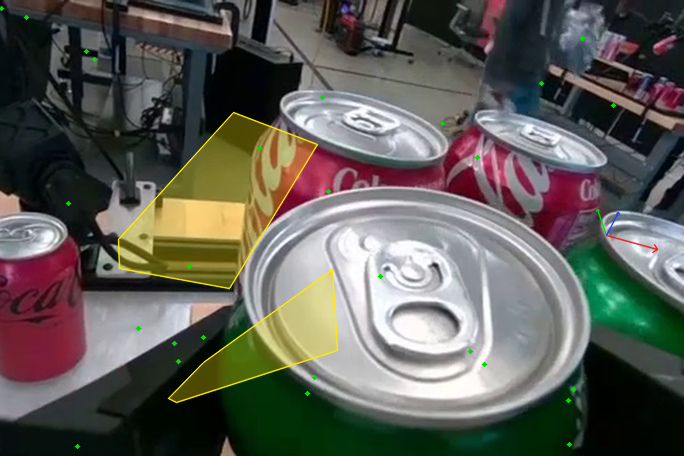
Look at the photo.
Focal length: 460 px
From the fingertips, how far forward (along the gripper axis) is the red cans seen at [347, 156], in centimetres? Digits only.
3.1
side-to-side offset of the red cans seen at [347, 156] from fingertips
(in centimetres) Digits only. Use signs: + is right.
-1.0
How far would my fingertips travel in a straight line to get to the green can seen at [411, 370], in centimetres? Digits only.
4.4
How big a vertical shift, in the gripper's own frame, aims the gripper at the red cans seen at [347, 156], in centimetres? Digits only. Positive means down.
-3.7
